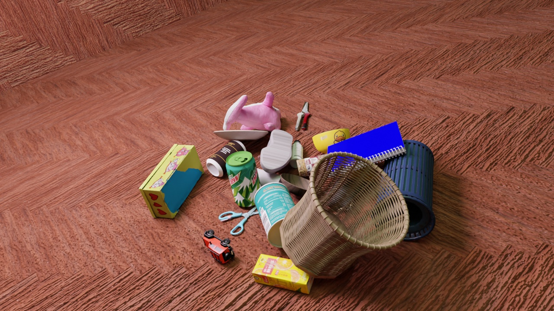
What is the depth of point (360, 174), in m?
1.112
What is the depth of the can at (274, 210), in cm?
102.3
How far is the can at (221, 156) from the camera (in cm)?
129.4
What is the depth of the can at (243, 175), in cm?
112.4
